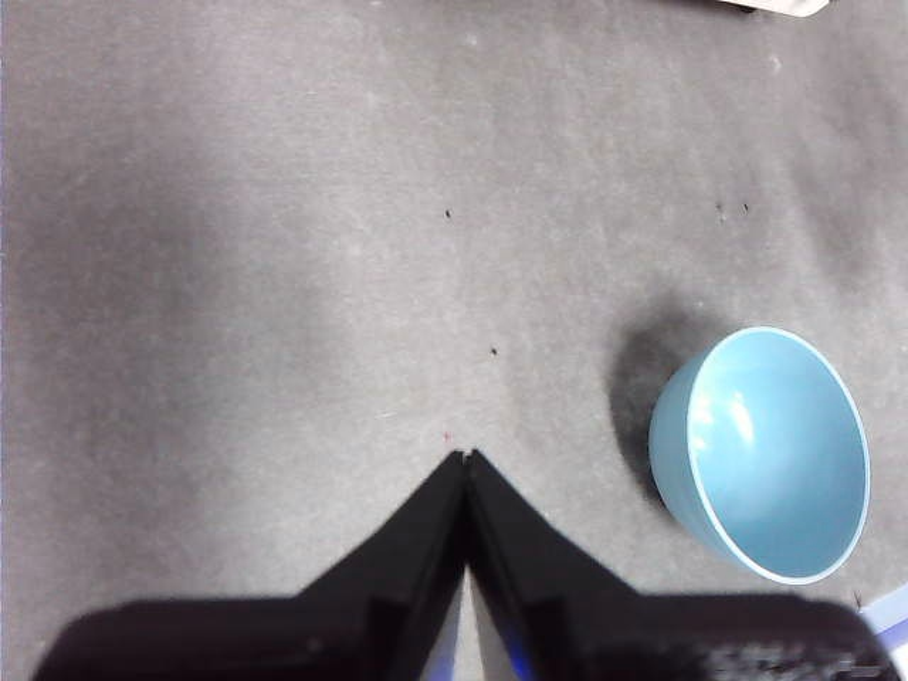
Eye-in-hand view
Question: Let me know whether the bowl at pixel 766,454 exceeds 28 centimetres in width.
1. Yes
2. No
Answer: 2

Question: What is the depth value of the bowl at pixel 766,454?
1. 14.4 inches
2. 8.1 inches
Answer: 1

